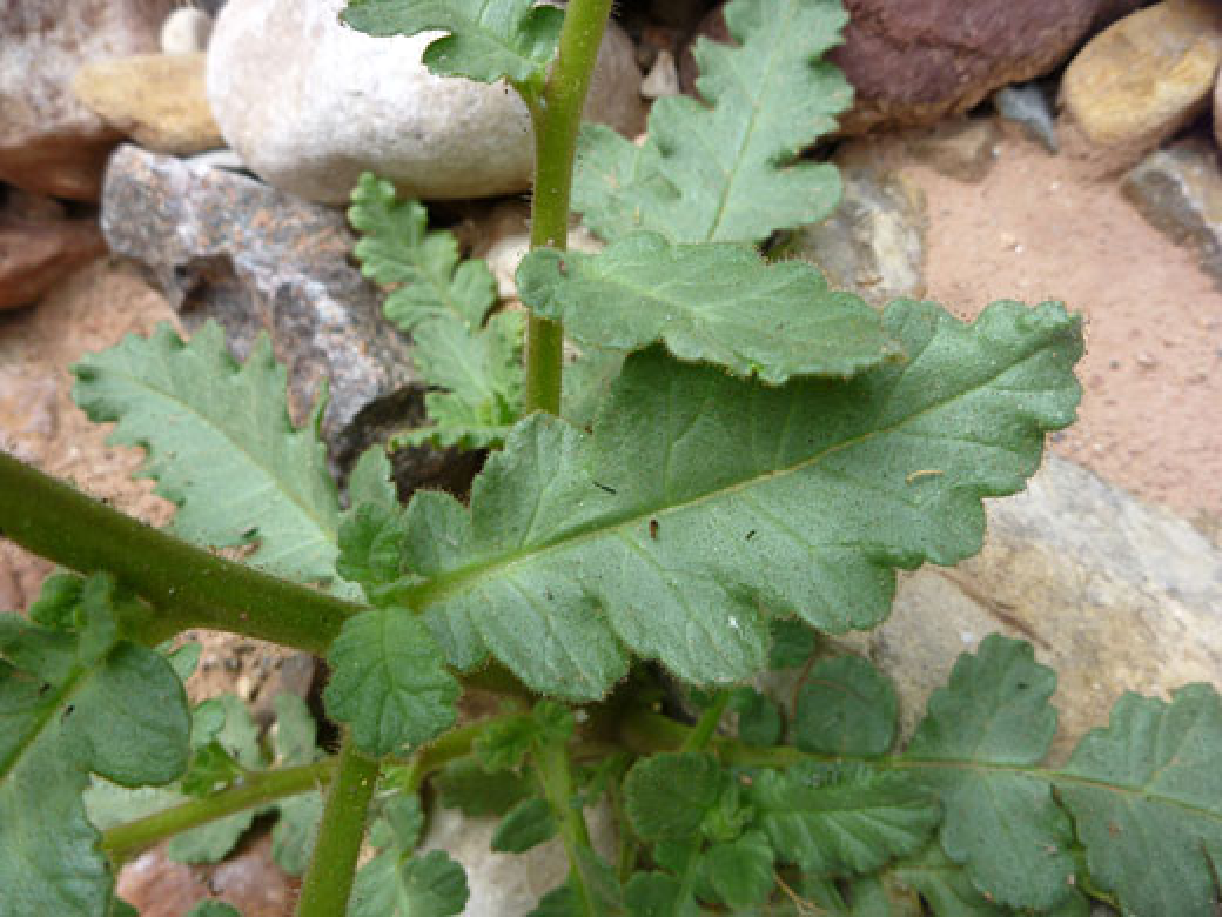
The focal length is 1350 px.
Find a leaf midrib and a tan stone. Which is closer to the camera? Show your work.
Leaf midrib: at (661, 511), depth ≈ 15.0 cm
Tan stone: at (153, 99), depth ≈ 28.1 cm
Comparison: 15.0 < 28.1
Answer: leaf midrib
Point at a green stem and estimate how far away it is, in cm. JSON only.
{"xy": [212, 807], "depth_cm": 19.4}
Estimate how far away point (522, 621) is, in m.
0.150
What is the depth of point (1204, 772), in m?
0.172
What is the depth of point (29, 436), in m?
0.278
